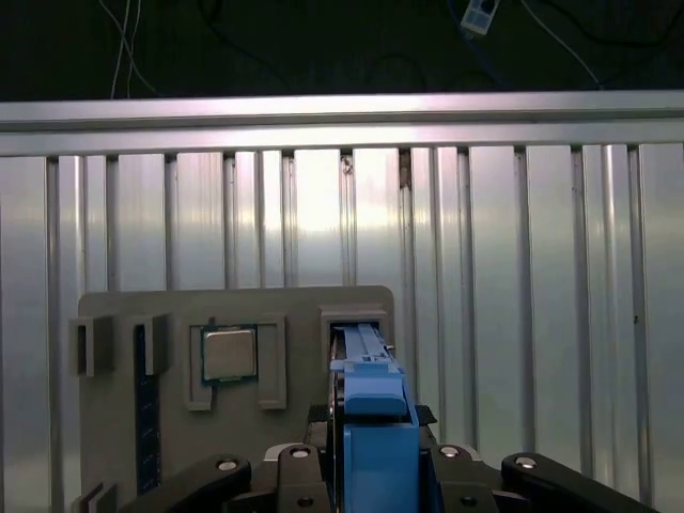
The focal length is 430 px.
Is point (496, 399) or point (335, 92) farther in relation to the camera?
point (335, 92)

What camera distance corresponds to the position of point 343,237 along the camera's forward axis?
291mm

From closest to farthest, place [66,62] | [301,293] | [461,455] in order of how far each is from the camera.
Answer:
[461,455] → [301,293] → [66,62]

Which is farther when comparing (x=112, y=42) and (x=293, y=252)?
(x=112, y=42)

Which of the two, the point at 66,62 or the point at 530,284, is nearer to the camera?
the point at 530,284

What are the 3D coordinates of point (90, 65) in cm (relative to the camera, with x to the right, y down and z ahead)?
(-66.1, -51.9, 111.3)

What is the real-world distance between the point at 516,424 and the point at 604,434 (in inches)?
2.44

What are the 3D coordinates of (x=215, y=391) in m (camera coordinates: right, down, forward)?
(-0.080, 0.084, 0.274)

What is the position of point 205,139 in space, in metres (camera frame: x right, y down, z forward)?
(-0.092, -0.084, 0.290)

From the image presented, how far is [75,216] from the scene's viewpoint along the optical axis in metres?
0.287

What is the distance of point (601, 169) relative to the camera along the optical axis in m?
0.295

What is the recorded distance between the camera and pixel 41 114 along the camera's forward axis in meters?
0.284

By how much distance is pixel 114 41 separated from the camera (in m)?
1.115

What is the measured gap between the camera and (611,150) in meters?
0.294

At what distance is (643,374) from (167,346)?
326 mm

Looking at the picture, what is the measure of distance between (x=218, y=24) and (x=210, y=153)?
1.023 m

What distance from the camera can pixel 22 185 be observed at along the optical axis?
286 millimetres

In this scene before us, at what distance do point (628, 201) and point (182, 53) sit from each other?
114.6 centimetres

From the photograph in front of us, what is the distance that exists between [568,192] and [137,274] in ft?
0.991

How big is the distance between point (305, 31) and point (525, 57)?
597 mm

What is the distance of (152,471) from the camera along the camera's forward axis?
10.37 inches

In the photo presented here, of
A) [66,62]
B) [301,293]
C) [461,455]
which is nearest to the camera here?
[461,455]

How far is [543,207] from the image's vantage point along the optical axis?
294 mm
